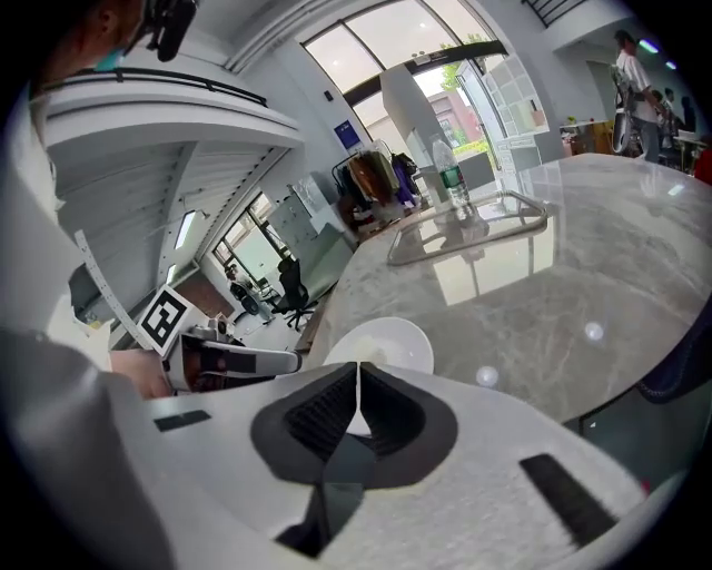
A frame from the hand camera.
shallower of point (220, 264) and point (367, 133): Point (367, 133).
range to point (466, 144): 2.5 meters.
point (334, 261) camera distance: 3.2 meters.
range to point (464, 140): 2.5 meters.
